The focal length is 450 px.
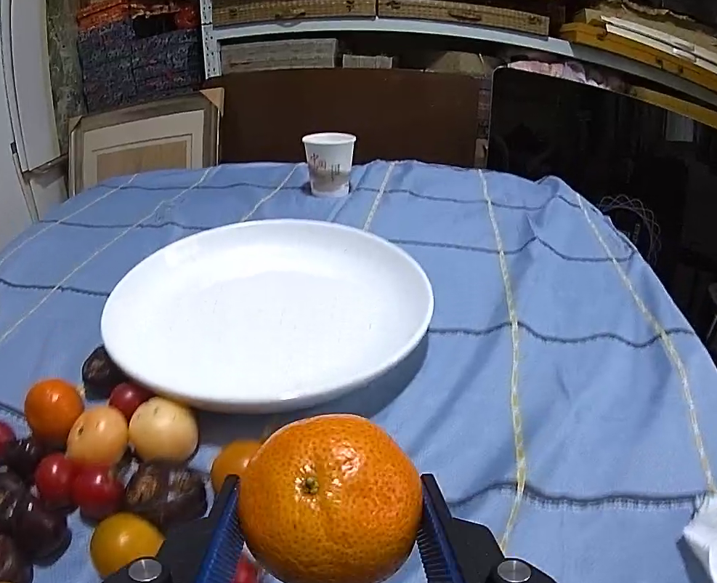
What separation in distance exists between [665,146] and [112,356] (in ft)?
5.10

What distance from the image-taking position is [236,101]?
53.99 inches

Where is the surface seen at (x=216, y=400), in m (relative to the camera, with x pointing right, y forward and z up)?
(-0.078, 0.231, -0.059)

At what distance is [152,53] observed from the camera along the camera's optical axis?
1.39m

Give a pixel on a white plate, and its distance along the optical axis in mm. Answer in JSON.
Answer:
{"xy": [267, 314], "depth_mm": 356}

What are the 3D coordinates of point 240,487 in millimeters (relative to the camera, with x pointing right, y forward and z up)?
(-29, 101, -48)

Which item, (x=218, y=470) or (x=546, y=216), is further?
(x=546, y=216)

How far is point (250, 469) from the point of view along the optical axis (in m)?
0.10

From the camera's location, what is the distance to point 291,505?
0.09 m

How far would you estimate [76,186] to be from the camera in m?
1.46

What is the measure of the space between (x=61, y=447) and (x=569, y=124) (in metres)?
1.42

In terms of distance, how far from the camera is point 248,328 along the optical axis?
340 millimetres

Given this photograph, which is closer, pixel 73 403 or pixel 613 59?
pixel 73 403

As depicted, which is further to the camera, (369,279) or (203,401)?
(369,279)

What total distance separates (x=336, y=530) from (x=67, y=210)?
0.74 meters

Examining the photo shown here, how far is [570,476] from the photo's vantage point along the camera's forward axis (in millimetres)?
227

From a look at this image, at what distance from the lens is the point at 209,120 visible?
1.36 m

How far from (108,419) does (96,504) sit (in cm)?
5.2

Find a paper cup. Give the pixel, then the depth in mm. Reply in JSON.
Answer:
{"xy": [329, 163], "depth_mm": 596}
